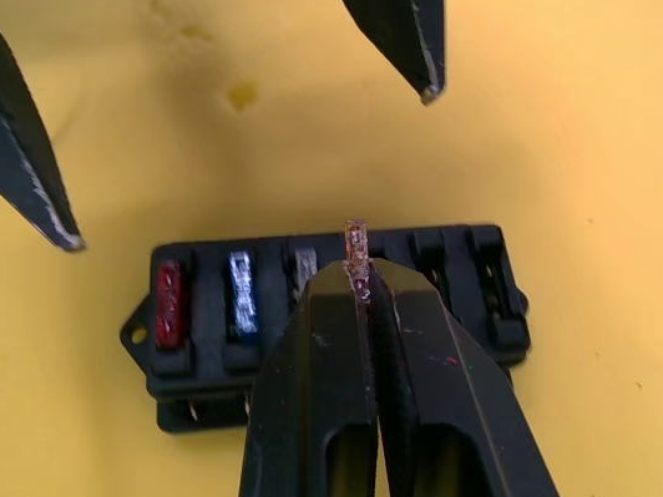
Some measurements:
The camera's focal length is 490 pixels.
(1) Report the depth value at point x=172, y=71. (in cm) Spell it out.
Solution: seventeen centimetres
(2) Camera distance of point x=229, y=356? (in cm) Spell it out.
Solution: eleven centimetres
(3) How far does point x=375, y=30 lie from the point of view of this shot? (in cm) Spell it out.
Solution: eleven centimetres
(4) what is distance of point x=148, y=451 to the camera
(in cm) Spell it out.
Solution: twelve centimetres
